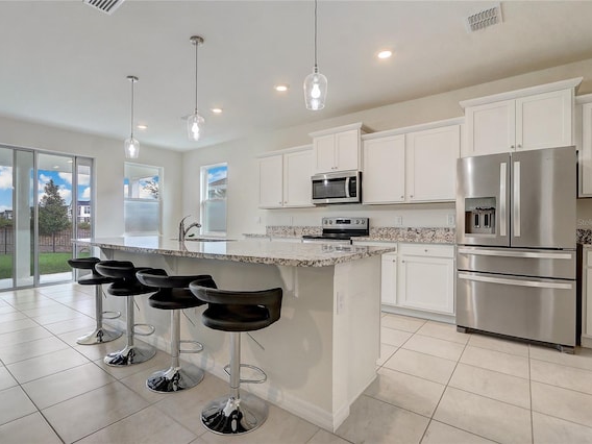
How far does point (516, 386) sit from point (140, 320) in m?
3.14

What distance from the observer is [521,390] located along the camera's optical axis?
7.11 feet

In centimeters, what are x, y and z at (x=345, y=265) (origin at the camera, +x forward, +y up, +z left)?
(179, -25, -28)

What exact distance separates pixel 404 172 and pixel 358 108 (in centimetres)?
121

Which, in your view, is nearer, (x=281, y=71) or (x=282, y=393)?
(x=282, y=393)

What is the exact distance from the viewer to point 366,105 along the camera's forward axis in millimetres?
4310

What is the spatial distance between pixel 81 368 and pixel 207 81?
9.99 feet

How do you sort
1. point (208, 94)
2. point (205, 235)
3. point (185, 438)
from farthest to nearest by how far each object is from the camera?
1. point (205, 235)
2. point (208, 94)
3. point (185, 438)

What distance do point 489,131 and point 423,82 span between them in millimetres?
917

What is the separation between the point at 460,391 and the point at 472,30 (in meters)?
2.79

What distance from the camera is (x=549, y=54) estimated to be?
307 cm

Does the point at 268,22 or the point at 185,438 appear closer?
the point at 185,438

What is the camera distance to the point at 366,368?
84.7 inches

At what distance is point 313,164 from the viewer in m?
4.57

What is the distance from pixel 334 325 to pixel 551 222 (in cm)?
240

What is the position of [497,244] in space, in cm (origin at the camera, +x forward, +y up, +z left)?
(306, -21, -192)

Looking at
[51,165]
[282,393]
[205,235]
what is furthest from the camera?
[205,235]

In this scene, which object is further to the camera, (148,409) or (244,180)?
(244,180)

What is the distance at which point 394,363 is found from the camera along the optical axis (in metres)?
2.54

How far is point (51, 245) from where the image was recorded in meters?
5.17

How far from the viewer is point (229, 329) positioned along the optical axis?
61.5 inches

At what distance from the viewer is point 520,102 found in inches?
122

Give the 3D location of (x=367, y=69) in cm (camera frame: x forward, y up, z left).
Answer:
(327, 159, -74)
